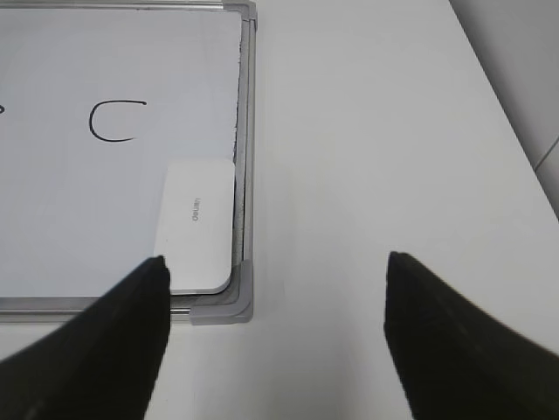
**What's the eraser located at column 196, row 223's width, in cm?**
The eraser located at column 196, row 223 measures 6.0cm across.

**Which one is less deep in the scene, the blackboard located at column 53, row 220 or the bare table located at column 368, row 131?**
When the blackboard located at column 53, row 220 and the bare table located at column 368, row 131 are compared by distance to the camera, the closer is the blackboard.

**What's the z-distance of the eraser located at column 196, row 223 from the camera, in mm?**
The eraser located at column 196, row 223 has a depth from the camera of 361mm.

